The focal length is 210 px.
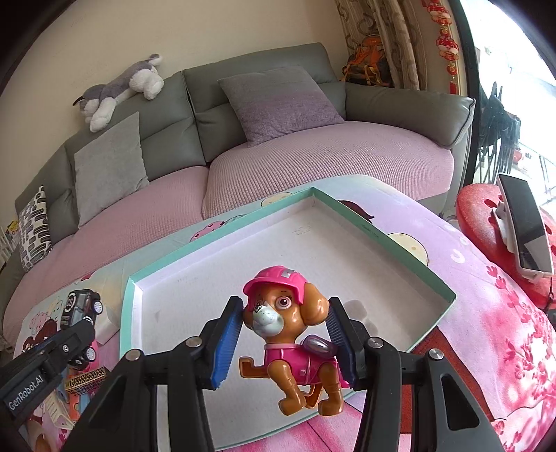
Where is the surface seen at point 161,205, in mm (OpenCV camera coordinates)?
(-324, -108, 503)

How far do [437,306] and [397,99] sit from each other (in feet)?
2.92

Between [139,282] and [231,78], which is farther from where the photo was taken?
[231,78]

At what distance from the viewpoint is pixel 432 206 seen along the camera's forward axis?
1.937 feet

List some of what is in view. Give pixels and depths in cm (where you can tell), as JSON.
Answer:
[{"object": "black van", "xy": [82, 308]}, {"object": "pink seat cover", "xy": [313, 163], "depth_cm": 46.2}]

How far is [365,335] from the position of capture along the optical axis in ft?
0.27

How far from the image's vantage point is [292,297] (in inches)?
3.99

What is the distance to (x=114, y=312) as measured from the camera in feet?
0.77

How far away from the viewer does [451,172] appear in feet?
1.76

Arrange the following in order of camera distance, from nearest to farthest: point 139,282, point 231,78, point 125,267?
point 139,282 → point 125,267 → point 231,78

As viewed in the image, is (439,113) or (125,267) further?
(439,113)

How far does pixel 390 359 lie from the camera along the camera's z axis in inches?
2.51

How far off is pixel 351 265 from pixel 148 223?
46.1cm

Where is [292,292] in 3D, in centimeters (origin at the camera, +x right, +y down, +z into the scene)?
(0.5, 2.3, 10.2)

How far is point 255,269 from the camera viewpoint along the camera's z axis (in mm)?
238

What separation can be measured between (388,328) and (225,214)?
30.6 cm

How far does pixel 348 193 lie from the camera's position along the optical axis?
318 millimetres

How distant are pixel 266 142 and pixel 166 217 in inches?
17.14
